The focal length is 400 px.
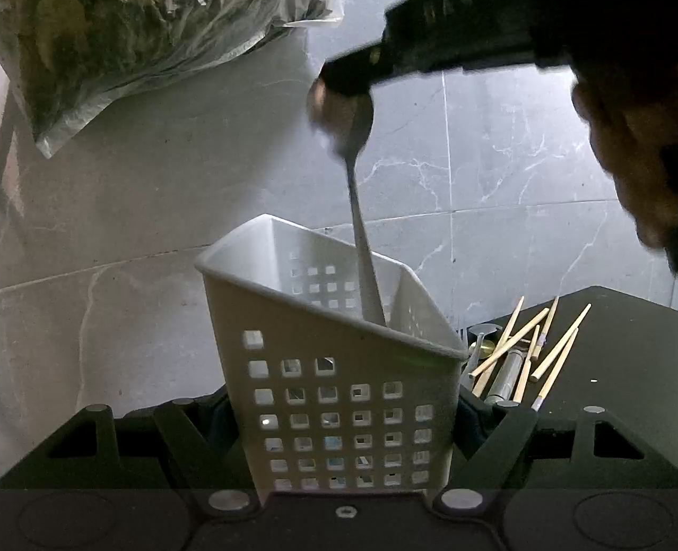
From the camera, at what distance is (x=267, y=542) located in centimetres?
4.9

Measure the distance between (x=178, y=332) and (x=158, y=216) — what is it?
0.366 ft

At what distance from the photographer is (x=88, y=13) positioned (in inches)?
5.56

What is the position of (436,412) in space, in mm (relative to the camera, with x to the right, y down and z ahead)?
(29, 41, 111)

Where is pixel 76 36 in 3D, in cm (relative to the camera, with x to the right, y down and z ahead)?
(-13.9, -12.8, 14.8)

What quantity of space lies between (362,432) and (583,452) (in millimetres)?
66

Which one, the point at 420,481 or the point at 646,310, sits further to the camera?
the point at 646,310

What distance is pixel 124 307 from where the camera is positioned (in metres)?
0.33

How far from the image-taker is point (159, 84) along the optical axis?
0.25 m

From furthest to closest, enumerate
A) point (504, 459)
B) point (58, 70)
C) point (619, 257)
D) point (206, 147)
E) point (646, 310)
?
point (619, 257)
point (646, 310)
point (206, 147)
point (58, 70)
point (504, 459)

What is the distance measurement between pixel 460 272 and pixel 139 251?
1.150ft

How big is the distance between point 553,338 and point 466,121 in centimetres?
27.4

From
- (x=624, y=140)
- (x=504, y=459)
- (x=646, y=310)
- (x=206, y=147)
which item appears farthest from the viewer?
(x=646, y=310)

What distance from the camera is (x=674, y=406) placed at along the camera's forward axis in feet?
0.85

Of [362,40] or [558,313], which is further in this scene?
[558,313]

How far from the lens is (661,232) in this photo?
10.4cm

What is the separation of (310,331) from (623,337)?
1.523ft

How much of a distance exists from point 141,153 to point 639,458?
37.7 centimetres

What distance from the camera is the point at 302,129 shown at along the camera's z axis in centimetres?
35.7

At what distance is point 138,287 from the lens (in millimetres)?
336

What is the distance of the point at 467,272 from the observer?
462 mm

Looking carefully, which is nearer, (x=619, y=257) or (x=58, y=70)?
(x=58, y=70)

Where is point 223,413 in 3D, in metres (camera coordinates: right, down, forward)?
(-0.036, 0.042, 0.115)
